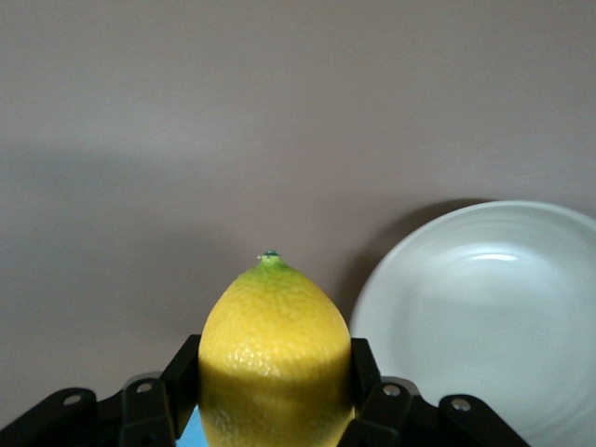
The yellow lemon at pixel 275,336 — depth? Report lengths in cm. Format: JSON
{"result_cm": 12.3}
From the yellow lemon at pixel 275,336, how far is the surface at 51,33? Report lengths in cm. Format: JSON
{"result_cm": 27.3}
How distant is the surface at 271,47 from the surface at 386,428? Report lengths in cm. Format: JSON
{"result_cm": 23.5}
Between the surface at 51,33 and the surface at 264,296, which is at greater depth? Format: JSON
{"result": "surface at 51,33"}
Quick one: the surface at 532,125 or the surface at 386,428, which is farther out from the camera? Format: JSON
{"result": "surface at 532,125"}
